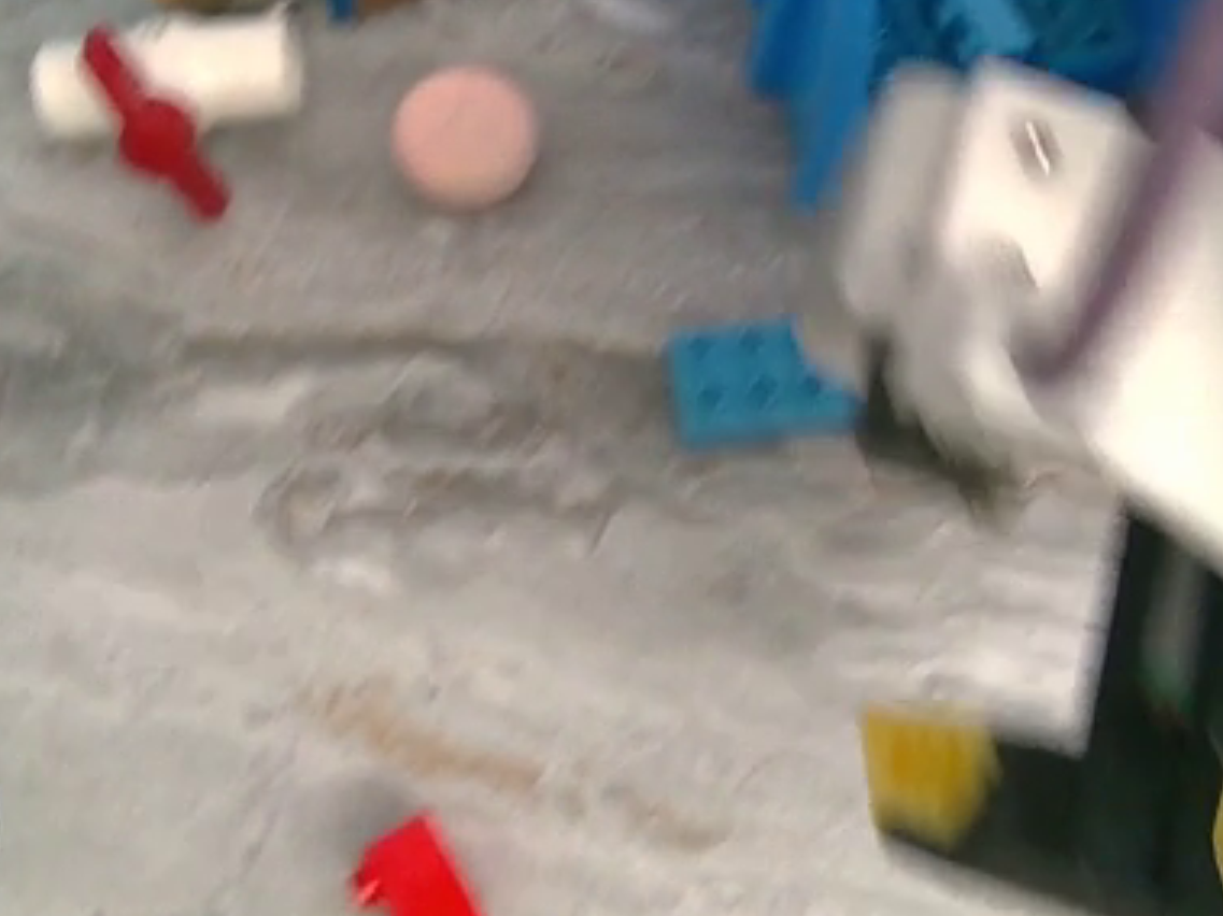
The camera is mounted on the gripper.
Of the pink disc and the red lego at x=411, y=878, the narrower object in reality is the red lego.
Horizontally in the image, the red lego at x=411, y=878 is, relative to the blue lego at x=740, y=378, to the left.
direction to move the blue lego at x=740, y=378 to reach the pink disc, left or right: left
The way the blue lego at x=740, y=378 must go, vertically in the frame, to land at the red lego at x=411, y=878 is down.
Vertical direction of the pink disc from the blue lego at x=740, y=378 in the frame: up
